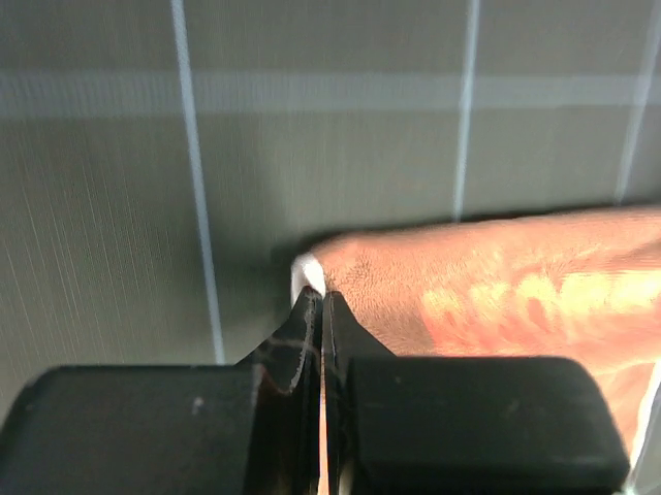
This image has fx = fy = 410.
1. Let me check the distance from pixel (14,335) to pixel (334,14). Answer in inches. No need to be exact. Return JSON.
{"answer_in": 5}
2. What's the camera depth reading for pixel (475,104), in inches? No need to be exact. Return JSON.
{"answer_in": 6}
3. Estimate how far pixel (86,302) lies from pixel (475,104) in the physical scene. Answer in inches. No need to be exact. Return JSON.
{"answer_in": 6}
